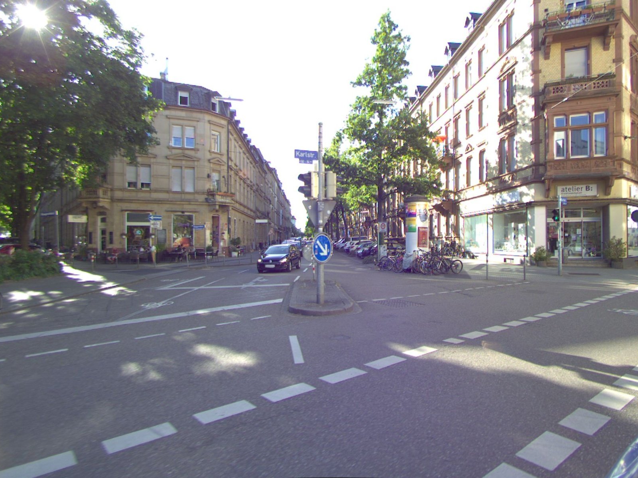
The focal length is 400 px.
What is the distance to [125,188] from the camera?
3246 cm

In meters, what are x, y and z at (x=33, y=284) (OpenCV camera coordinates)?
(-10.47, 1.61, 15.03)

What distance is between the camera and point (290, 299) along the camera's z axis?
9.66m

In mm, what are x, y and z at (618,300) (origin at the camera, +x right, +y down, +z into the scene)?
(7374, 1449, 9458)

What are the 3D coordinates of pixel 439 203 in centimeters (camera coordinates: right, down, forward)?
(1088, -310, 3521)

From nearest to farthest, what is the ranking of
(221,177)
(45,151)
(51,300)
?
1. (51,300)
2. (45,151)
3. (221,177)

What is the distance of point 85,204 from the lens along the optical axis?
32195 millimetres

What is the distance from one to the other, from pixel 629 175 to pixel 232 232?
1249 inches

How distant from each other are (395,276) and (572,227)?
648 inches

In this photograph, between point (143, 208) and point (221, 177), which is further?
point (221, 177)

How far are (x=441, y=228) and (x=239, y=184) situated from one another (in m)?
22.3

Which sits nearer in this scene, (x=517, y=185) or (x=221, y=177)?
(x=517, y=185)

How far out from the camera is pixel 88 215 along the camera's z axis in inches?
1300

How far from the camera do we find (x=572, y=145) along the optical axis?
19675 millimetres

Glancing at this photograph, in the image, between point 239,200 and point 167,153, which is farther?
point 239,200

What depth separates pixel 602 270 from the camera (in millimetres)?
17785

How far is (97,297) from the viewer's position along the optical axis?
12.1 metres

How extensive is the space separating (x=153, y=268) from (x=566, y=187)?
24.2 meters

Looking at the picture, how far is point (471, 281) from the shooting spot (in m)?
15.3

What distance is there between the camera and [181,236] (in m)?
39.0

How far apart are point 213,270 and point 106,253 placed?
1162cm

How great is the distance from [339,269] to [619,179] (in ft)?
49.6

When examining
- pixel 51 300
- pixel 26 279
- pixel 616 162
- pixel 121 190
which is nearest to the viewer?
pixel 51 300
